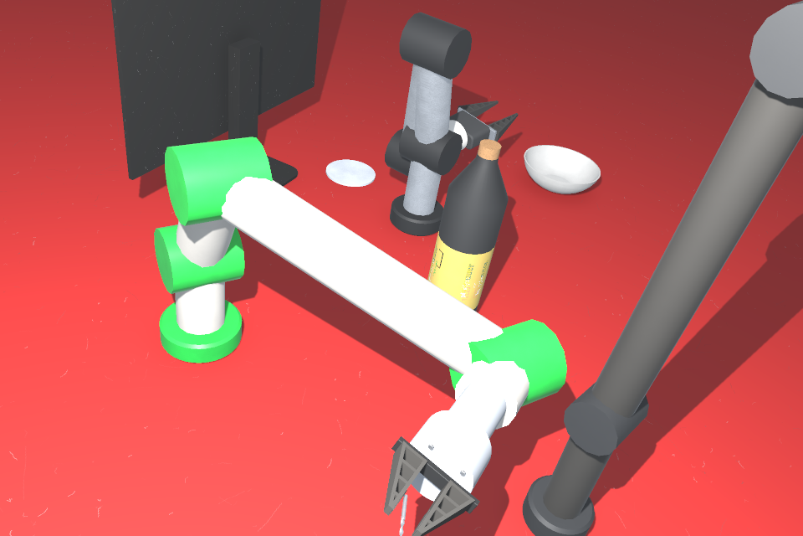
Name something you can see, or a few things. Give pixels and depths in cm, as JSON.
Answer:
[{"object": "bottle", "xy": [470, 227], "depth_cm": 98.0}, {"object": "coaster", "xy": [350, 172], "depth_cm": 144.1}]

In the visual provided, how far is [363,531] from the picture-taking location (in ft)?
2.63

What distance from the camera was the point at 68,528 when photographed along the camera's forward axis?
2.465 ft

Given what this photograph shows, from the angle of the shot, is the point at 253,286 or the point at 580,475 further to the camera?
the point at 253,286

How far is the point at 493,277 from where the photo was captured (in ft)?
4.05

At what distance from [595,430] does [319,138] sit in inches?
40.43

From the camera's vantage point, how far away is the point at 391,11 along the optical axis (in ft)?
7.71

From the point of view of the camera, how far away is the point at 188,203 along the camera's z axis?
720 mm

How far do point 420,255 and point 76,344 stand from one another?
0.58 meters

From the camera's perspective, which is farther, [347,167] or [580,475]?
[347,167]

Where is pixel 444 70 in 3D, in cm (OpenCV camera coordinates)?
(6.6, -30.3, 106.1)

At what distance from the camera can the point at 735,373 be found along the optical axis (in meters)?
1.13

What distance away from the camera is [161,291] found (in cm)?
107.4

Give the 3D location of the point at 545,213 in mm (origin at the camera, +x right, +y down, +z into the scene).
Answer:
(301, -114, 1440)

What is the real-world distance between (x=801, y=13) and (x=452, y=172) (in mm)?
1072

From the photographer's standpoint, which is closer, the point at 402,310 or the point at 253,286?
the point at 402,310

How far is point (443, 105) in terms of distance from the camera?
1145 millimetres

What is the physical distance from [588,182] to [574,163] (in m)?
0.13
